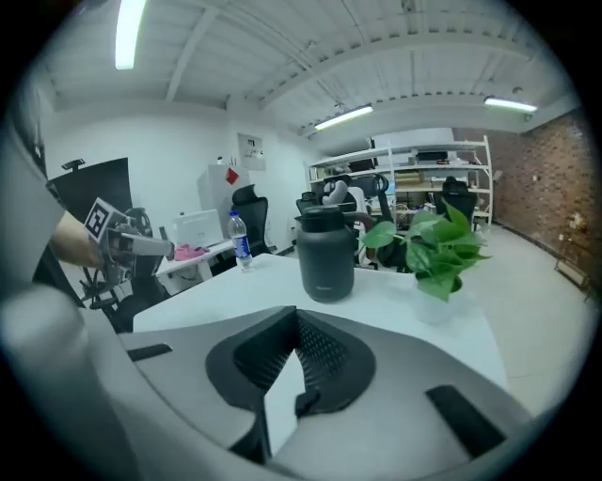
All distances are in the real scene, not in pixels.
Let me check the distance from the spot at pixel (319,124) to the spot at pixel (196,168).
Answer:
2.43 m
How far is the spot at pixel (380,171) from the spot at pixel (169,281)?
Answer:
4.20 m
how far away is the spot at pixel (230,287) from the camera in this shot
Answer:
0.44 m
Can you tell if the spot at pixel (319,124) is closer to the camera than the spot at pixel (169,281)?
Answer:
no
